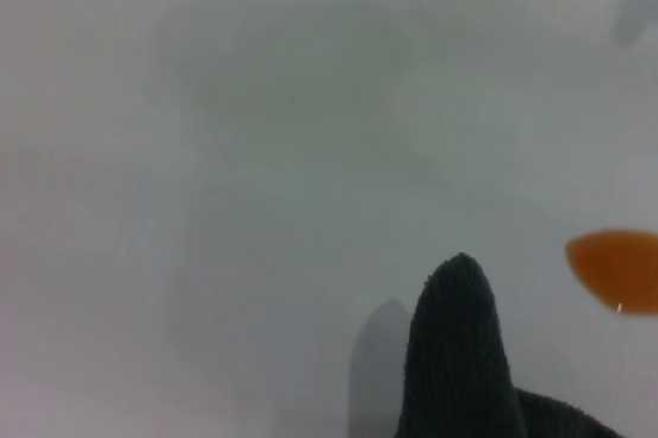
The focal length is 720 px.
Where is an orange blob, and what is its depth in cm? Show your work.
Pixel: (632, 268)
Endpoints: (625, 230), (625, 312)
Size in the image = 312 − 230 = 82 px
True size ≈ 3.1 cm
Distance from the camera = focal length × true size / size in the image = 720 × 3.1 / 82 = 27.2 cm
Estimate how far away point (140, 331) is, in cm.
24.2
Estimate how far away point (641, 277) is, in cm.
26.0
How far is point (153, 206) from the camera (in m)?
0.265
